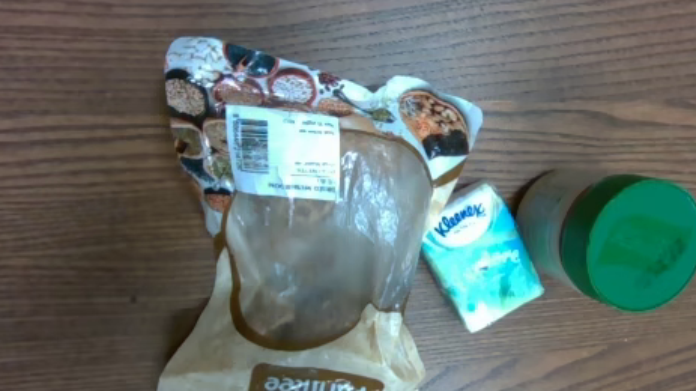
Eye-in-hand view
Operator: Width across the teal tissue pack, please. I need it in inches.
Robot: Maybe 2.1 in.
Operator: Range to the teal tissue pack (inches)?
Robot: It's roughly 10.8 in from the lens.
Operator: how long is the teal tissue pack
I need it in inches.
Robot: It measures roughly 2.9 in.
